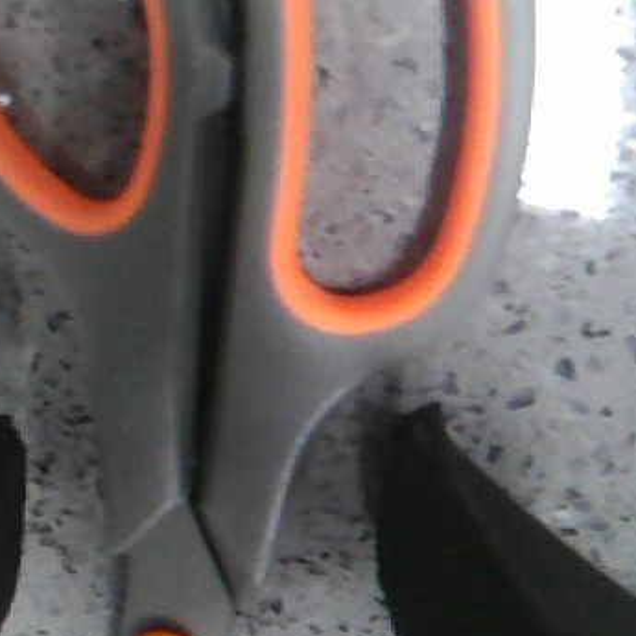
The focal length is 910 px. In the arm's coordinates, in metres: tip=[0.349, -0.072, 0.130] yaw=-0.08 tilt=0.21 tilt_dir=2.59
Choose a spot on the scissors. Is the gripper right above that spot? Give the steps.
Scissors: at (216, 341)
Where the gripper would land: (208, 474)
Offset right in the image ≈ 0.000 m
Offset up in the image ≈ 0.018 m
Image right, in the arm's axes = (cos(yaw), sin(yaw)) = (cos(-0.08), sin(-0.08)) = (0.997, -0.080)
Image up, in the arm's axes = (-sin(yaw), cos(yaw)) = (0.080, 0.997)
Move = offset right × image right + offset up × image up = 0.000 × (0.997, -0.080) + 0.018 × (0.080, 0.997) = (0.001, 0.018) m
Goal = tip + move = (0.349, -0.072) + (0.001, 0.018) = (0.350, -0.054) m
Distance to move = √(0.001² + 0.018²) = 0.018 m
Lined up (within 0.02 m)? 0.018 < 0.02, so yes
